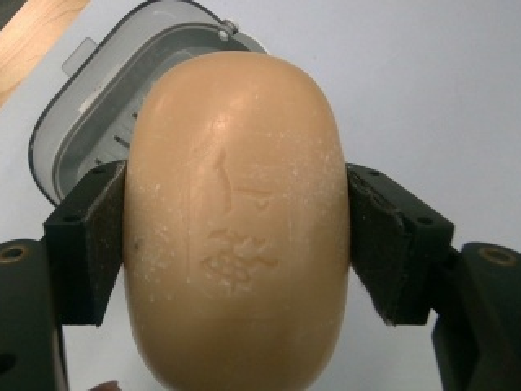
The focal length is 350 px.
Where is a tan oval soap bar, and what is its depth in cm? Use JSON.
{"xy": [236, 207], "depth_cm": 8.0}
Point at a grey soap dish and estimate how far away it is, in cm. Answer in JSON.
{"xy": [170, 30], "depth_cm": 17.5}
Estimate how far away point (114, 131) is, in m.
0.196
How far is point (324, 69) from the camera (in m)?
0.223
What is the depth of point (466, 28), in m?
0.221
